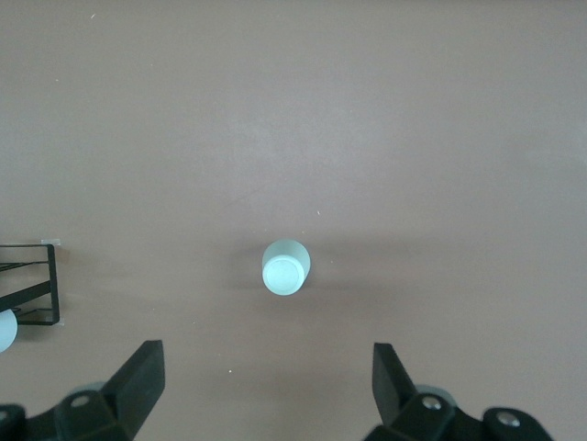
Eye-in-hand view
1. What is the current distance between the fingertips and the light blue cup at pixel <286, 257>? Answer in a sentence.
It's 31.4 centimeters.
